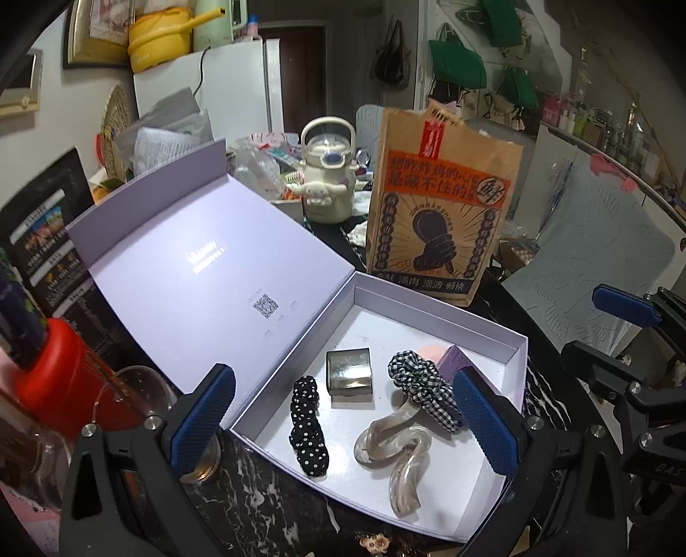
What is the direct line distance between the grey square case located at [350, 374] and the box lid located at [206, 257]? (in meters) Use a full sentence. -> The direct distance between the grey square case located at [350, 374] and the box lid located at [206, 257] works out to 0.183 m.
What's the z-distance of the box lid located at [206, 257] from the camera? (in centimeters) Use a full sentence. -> From where the picture was taken, the box lid located at [206, 257] is about 24.0 cm away.
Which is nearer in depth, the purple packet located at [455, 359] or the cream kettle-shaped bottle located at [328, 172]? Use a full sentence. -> In this photo, of the purple packet located at [455, 359] and the cream kettle-shaped bottle located at [328, 172], the one closer to the camera is the purple packet.
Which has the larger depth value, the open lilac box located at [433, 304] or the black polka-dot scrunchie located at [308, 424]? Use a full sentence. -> Looking at the open lilac box located at [433, 304] and the black polka-dot scrunchie located at [308, 424], the one further back is the open lilac box.
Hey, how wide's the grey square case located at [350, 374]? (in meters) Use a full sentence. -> A gripper closing on the grey square case located at [350, 374] needs an opening of about 0.043 m.
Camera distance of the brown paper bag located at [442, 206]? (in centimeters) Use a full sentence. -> The brown paper bag located at [442, 206] has a depth from the camera of 25.4 cm.
